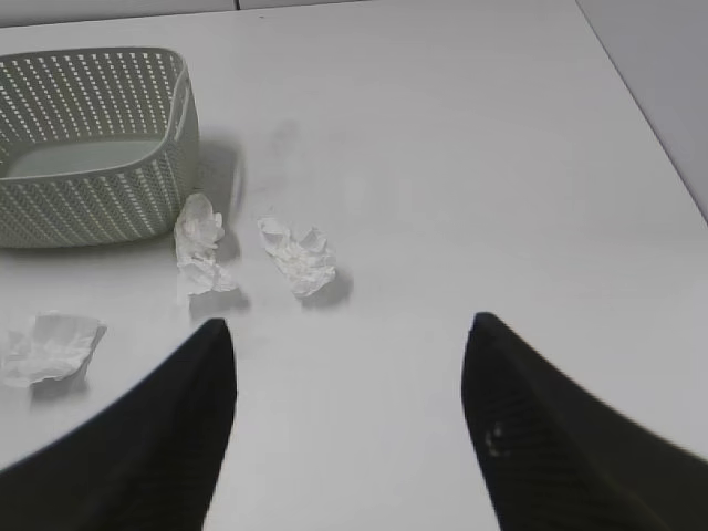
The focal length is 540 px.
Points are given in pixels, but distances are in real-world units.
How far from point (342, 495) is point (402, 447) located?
0.045m

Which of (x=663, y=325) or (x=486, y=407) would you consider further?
(x=663, y=325)

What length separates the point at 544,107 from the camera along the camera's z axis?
524 millimetres

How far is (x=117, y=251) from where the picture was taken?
0.430m

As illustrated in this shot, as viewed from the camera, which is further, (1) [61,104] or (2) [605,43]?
(2) [605,43]

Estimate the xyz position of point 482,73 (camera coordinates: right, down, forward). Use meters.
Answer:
(0.131, -0.178, 0.563)

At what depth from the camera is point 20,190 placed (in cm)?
35.6

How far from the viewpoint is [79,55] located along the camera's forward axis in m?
0.452

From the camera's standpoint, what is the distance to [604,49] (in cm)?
58.5

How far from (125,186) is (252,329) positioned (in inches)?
5.10

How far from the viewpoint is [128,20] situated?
2.167 feet

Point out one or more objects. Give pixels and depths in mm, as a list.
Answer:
- basket (100, 194): 367 mm

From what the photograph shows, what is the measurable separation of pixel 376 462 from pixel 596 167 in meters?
0.311

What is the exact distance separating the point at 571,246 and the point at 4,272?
436 millimetres

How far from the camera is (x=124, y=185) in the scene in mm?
366

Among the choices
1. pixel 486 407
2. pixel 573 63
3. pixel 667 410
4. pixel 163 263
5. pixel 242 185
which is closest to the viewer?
pixel 486 407

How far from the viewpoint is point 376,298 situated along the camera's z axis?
39.7cm

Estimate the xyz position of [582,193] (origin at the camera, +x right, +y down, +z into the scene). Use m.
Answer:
(0.187, -0.043, 0.451)
